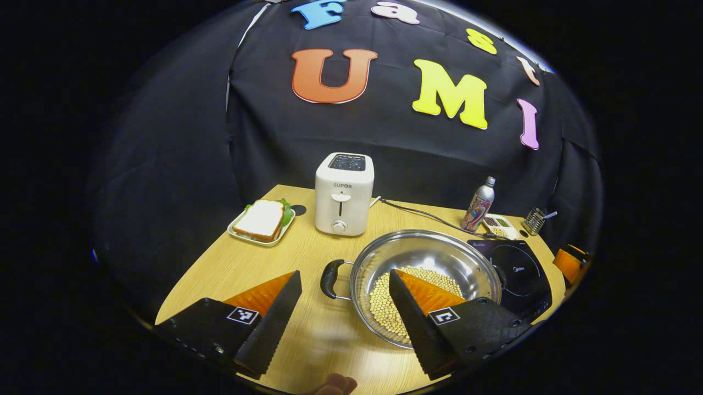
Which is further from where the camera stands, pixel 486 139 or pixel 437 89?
pixel 486 139

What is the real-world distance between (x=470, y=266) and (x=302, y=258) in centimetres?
33.9

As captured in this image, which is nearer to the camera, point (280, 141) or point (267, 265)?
point (267, 265)

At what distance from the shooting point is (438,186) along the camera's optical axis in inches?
25.59

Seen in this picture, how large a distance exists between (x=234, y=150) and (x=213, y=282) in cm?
57.4

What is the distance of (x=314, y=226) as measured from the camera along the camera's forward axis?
0.414 meters

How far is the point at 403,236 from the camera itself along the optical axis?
316 mm

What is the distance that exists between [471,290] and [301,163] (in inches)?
26.06

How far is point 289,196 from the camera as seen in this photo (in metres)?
0.524

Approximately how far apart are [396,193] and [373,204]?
0.583ft

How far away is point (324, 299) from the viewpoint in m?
0.243

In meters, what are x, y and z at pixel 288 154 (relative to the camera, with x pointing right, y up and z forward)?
(-0.231, 0.194, 0.596)

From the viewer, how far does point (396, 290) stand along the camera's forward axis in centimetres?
12.3

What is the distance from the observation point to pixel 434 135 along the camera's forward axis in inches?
21.95

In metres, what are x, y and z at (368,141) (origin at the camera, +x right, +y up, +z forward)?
(0.061, 0.234, 0.578)

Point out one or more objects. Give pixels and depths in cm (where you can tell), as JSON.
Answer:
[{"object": "divided dish", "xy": [498, 225], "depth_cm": 43.1}, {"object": "white toaster", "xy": [344, 193], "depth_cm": 33.4}, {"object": "steel pot", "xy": [434, 255], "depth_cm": 31.0}, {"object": "black induction cooktop", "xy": [519, 269]}, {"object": "plate", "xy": [276, 241], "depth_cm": 32.6}, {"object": "wire holder", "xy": [534, 220]}]

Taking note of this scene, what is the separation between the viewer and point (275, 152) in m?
0.589

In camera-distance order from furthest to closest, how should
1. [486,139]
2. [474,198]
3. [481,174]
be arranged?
[481,174]
[486,139]
[474,198]
